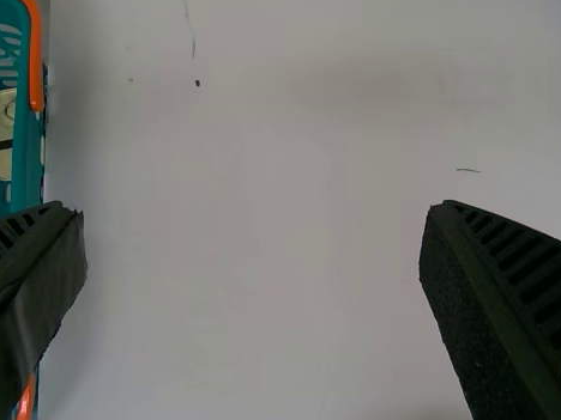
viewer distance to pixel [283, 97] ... 0.416 meters
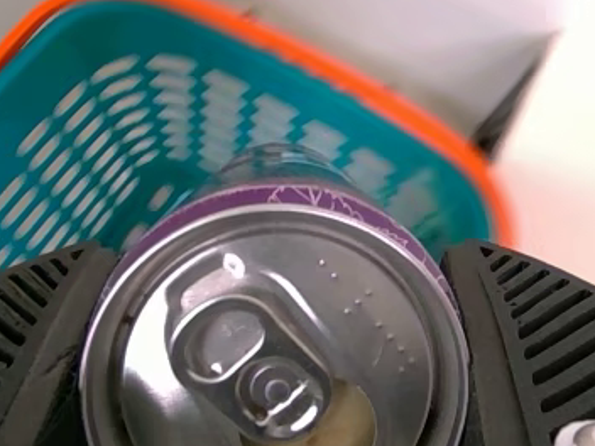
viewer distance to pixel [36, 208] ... 0.392 meters
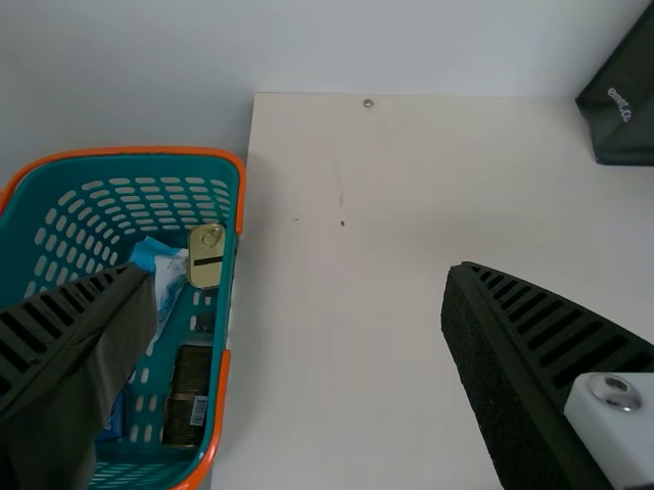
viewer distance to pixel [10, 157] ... 0.640 meters
